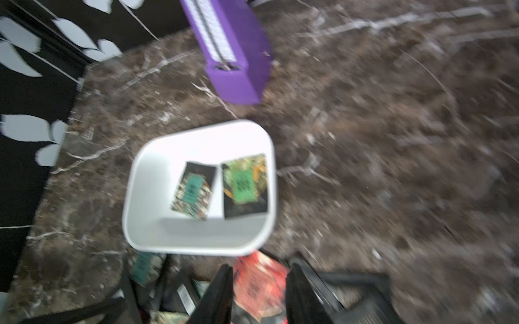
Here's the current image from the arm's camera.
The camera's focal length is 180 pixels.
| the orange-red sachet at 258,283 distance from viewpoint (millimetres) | 243 |
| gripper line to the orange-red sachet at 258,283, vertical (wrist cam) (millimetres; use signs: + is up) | -150 |
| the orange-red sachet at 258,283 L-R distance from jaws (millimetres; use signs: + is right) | 2 |
